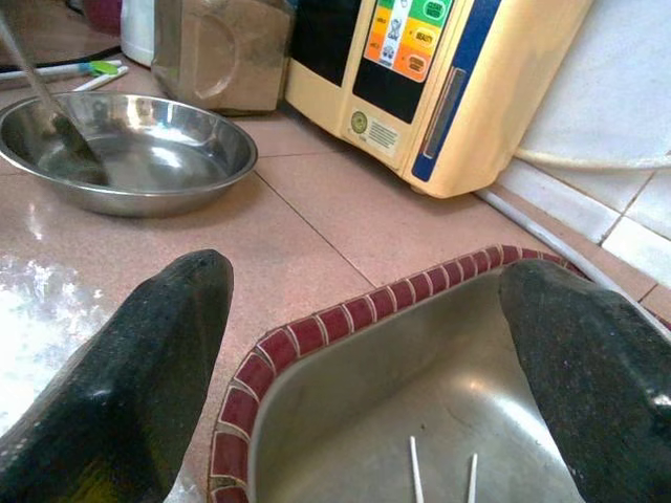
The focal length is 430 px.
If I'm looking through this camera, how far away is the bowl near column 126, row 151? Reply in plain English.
The bowl near column 126, row 151 sits 31.1 centimetres from the camera.

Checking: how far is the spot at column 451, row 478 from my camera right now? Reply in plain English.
In camera coordinates, the spot at column 451, row 478 has a depth of 32.7 centimetres.

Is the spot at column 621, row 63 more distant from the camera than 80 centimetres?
No

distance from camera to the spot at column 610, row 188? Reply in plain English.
Measured from the camera, the spot at column 610, row 188 is 37.9 centimetres away.

